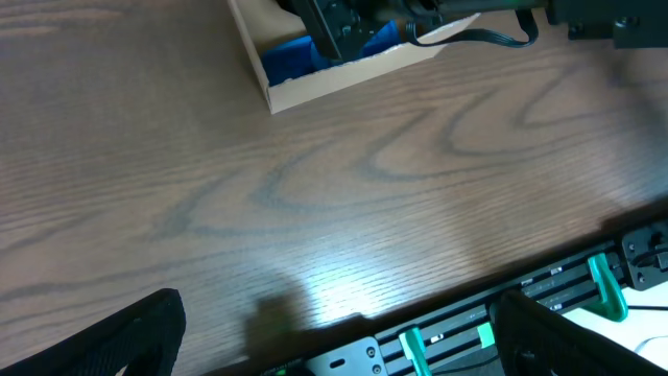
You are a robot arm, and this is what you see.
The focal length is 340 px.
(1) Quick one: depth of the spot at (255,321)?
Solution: 352 mm
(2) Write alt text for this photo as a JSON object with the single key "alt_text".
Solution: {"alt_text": "Wood-grain tabletop seen from above, with an open box holding something blue at the top and black metal rails with green parts at the lower right."}
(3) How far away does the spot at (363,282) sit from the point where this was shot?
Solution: 367 mm
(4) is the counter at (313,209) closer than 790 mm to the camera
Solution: yes
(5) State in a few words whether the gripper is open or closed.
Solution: It is open.
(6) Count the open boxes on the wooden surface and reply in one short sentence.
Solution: There is one open box on the wooden surface.
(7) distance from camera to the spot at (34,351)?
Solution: 324 mm
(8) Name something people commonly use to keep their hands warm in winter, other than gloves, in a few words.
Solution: Mittens or hand warmers.
